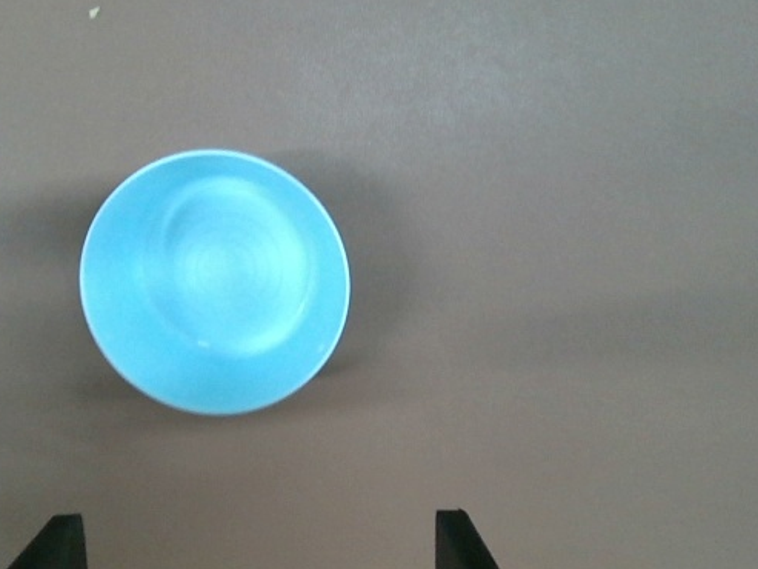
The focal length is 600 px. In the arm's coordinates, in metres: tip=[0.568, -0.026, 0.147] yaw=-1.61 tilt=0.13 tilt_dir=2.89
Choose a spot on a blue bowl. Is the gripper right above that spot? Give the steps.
Blue bowl: at (216, 288)
Where the gripper would land: (283, 361)
Offset right in the image: about -0.036 m
Offset up in the image: about 0.033 m
Image right, in the arm's axes = (cos(yaw), sin(yaw)) = (cos(-1.61), sin(-1.61)) = (-0.039, -0.999)
Image up, in the arm's axes = (-sin(yaw), cos(yaw)) = (0.999, -0.039)
Move = offset right * image right + offset up * image up = -0.036 * (-0.039, -0.999) + 0.033 * (0.999, -0.039) = (0.034, 0.035) m
Goal = tip + move = (0.568, -0.026) + (0.034, 0.035) = (0.602, 0.009) m
Length of the move = sqrt(0.034^2 + 0.035^2) = 0.049 m
Lined up (within 0.02 m)? 0.049 >= 0.02, so no
